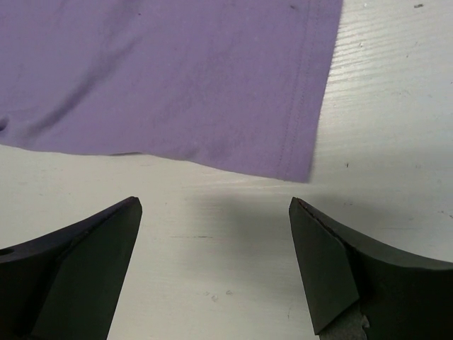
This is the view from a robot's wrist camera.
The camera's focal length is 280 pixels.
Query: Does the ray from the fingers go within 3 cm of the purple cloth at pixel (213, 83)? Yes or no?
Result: yes
